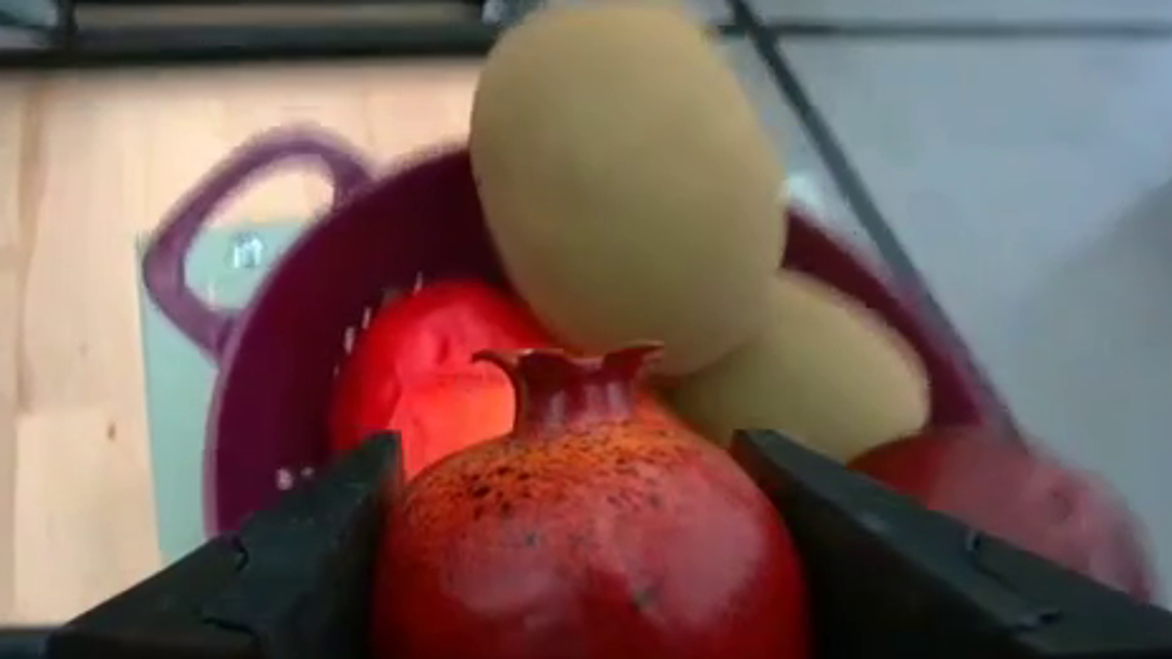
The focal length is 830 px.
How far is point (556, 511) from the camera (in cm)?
8.0
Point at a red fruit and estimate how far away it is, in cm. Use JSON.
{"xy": [592, 609], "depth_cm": 7.4}
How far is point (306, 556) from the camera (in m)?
0.070
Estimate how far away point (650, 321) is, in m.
0.145
